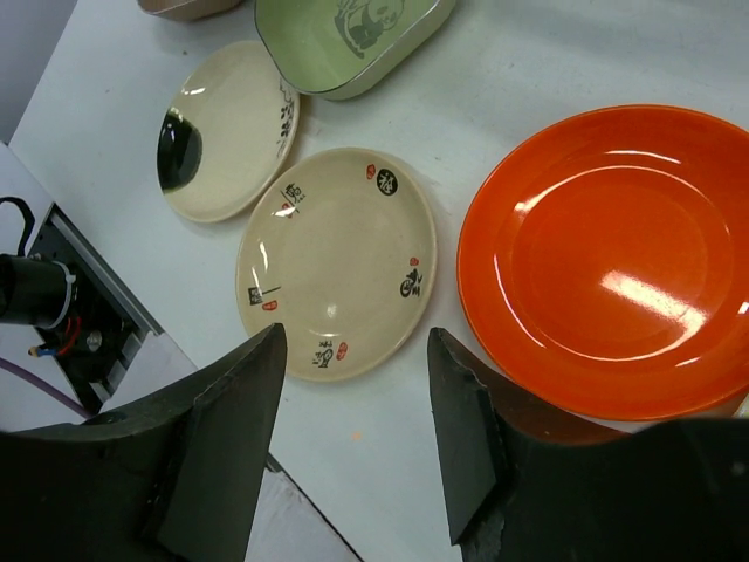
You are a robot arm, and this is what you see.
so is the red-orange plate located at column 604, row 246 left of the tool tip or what No
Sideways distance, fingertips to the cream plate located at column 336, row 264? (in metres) 0.020 metres to the left to line up with the cream plate located at column 336, row 264.
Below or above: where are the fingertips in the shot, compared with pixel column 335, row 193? The fingertips appear below pixel column 335, row 193 in the shot.
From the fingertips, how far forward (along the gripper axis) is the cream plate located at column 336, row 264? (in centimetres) The cream plate located at column 336, row 264: 12.3 centimetres.
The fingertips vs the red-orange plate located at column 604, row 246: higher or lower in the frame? In the frame, the fingertips appear lower than the red-orange plate located at column 604, row 246.
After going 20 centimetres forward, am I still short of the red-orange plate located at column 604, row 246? No
